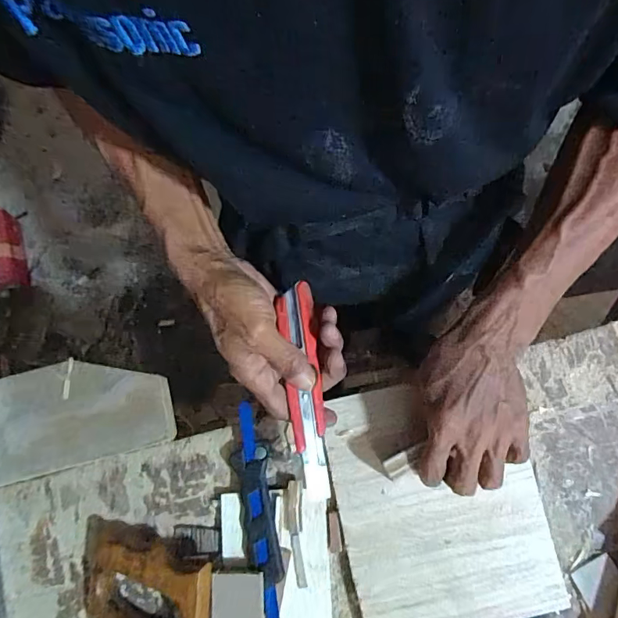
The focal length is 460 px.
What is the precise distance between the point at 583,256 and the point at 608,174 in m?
0.054

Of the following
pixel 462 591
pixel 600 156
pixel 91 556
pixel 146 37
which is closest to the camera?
pixel 146 37

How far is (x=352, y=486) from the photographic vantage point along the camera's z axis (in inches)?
15.04

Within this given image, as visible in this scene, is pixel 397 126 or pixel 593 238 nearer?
pixel 397 126

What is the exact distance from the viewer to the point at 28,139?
1.714m

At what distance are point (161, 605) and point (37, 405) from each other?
0.219 metres

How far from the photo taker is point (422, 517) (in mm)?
365

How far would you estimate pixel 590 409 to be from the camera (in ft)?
1.274

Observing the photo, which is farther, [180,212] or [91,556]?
[91,556]

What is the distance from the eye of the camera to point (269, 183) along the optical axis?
0.314 metres

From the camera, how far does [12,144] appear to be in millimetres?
1692

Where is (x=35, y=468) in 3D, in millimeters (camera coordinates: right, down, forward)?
(-248, 151, 438)

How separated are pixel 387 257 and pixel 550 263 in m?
0.138

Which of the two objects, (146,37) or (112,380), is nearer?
(146,37)

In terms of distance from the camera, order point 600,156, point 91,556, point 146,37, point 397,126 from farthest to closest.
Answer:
point 91,556 > point 600,156 > point 397,126 > point 146,37

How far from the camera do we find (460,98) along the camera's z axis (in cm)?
23.1

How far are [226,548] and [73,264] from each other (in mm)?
1312

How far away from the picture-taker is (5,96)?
5.902ft

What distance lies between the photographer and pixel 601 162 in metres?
0.295

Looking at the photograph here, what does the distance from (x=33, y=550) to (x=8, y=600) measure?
4.4cm

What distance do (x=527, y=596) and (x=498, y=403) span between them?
0.175 meters

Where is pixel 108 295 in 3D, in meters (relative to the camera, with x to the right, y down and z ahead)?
(-0.583, -0.024, 1.459)

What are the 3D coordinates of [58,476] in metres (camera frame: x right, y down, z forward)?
(-0.229, 0.159, 0.438)
